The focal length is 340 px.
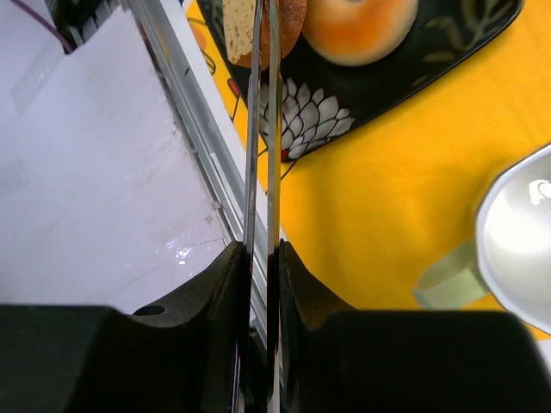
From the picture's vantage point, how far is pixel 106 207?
42.7cm

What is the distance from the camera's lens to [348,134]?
0.272 meters

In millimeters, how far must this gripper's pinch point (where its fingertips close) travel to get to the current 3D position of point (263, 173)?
169

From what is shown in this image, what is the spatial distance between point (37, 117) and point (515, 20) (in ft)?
1.831

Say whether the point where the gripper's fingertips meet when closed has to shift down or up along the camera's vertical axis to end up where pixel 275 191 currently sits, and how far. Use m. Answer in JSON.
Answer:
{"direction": "up", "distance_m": 0.025}

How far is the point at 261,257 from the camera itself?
1.080 ft

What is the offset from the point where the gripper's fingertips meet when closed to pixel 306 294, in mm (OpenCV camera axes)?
(14, 5, -62)

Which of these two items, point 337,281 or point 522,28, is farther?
point 337,281

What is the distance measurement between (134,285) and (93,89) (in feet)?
0.811

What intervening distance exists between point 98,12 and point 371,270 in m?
0.422

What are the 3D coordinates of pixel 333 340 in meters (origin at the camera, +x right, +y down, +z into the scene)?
(0.007, 0.015, 0.039)

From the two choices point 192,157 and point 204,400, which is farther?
point 192,157

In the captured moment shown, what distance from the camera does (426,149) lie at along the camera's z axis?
0.806 ft

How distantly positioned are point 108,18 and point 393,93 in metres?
0.347

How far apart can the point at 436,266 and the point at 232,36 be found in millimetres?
196

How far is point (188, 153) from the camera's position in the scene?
0.354 m

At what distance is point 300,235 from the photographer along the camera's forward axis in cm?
30.5

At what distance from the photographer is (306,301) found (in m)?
0.082

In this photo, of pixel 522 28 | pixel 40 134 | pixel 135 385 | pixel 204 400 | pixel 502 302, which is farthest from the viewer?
pixel 40 134

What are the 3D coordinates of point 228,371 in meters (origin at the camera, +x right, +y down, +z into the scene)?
(-0.015, 0.051, 0.108)

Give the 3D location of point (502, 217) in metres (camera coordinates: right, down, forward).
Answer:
(0.154, 0.004, 0.226)

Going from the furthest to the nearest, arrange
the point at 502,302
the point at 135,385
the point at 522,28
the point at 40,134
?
the point at 40,134 → the point at 522,28 → the point at 502,302 → the point at 135,385

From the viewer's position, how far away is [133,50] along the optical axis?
0.372 m

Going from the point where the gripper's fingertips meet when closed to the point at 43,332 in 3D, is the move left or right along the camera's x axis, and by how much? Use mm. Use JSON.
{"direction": "left", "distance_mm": 16}

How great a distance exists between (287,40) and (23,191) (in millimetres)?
507

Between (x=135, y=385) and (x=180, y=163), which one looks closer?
(x=135, y=385)

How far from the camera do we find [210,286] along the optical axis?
9.4 cm
